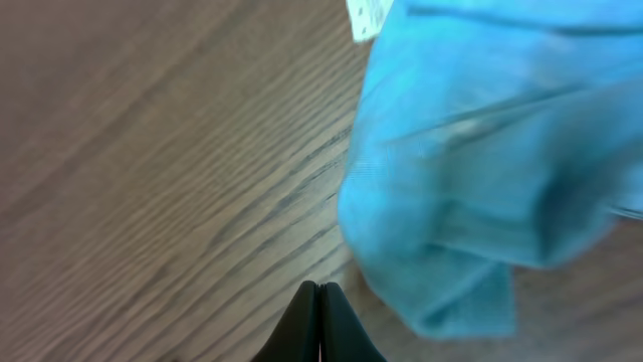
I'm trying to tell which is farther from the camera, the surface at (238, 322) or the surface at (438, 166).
The surface at (238, 322)
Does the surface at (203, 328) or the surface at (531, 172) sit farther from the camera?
The surface at (203, 328)
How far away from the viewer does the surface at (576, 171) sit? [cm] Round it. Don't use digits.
Twelve centimetres
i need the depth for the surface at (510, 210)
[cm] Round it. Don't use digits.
Twelve centimetres
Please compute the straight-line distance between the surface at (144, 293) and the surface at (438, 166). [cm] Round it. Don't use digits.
Seventeen centimetres
